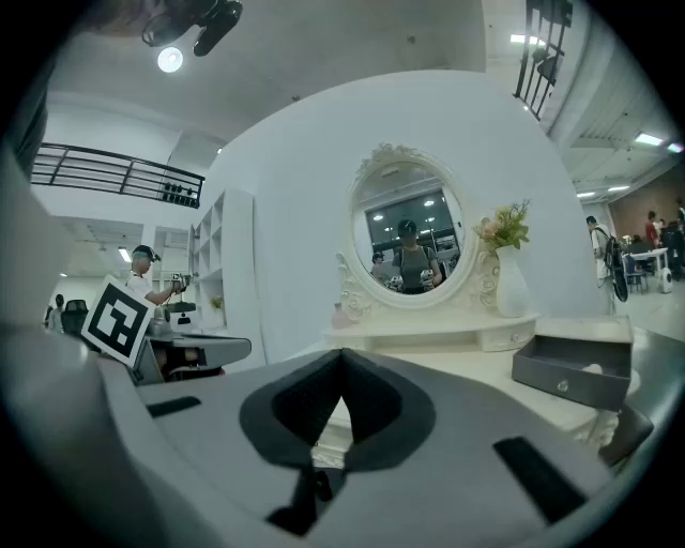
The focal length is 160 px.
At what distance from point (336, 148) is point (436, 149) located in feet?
1.698

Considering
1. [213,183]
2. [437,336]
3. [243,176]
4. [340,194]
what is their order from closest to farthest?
[437,336] → [340,194] → [243,176] → [213,183]

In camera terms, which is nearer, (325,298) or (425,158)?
(425,158)

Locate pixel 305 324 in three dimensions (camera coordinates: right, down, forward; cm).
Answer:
(-19.8, 29.1, 84.8)

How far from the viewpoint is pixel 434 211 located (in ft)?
1.787

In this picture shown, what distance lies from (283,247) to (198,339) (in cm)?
86.6

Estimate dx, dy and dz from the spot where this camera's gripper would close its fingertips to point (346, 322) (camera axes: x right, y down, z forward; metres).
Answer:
(0.025, 0.155, 0.534)

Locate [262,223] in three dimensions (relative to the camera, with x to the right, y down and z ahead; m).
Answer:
(-0.581, -0.358, 1.092)

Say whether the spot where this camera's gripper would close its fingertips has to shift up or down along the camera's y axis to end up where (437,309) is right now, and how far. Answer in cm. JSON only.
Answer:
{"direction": "down", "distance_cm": 8.2}

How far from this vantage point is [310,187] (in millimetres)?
848

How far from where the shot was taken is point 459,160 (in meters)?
0.467

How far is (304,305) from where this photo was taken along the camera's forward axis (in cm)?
85.3

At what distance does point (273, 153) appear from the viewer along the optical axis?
1.106 meters

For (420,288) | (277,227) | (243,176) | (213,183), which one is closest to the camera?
(420,288)

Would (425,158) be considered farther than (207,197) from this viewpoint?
No

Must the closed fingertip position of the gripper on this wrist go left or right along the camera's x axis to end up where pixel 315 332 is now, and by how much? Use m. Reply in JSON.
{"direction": "left", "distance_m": 0.133}

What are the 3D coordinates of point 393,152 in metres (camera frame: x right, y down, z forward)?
(0.218, -0.504, 0.573)

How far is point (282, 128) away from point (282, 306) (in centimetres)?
147.9

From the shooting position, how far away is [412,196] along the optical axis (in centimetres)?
58.5

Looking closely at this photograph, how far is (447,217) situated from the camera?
1.694ft

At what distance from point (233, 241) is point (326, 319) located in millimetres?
881

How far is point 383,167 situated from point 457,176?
0.310 meters

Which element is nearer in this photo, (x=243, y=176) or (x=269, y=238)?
(x=269, y=238)

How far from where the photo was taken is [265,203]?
1090mm

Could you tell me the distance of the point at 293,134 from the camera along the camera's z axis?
0.985 meters

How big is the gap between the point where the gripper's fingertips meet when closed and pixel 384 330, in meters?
0.473

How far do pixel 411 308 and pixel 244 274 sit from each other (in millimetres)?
1079
